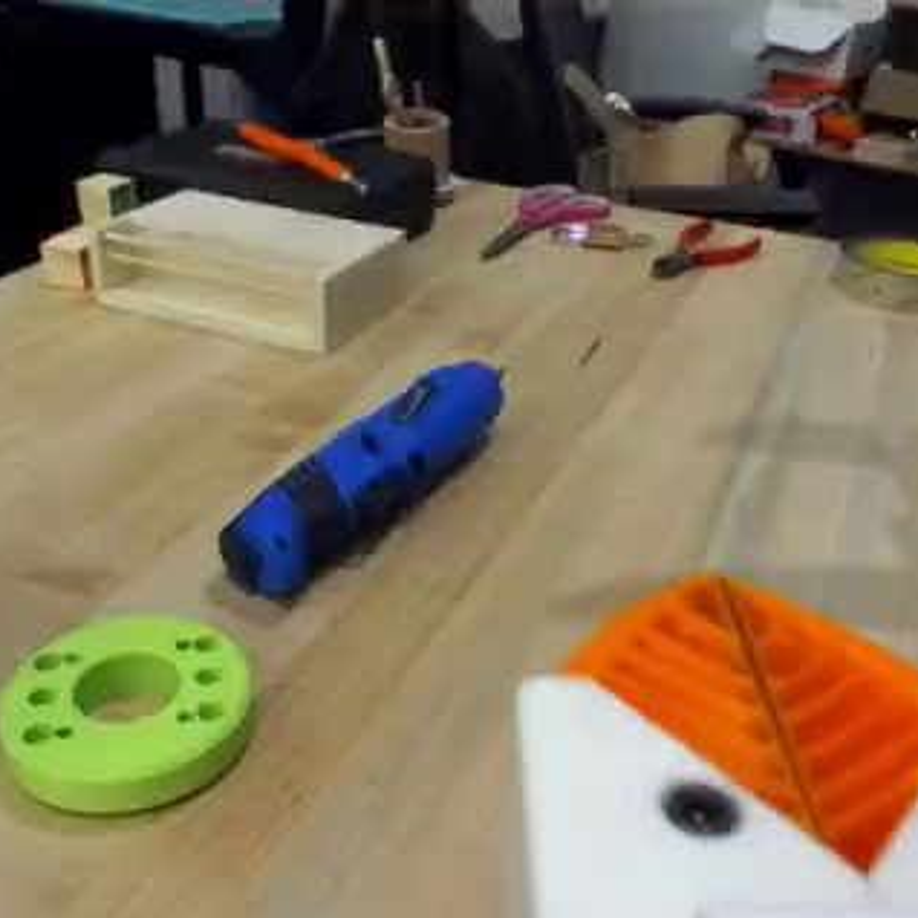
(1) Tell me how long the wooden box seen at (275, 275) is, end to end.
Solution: Around 8.2 inches.
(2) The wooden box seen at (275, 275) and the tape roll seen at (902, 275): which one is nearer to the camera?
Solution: The wooden box.
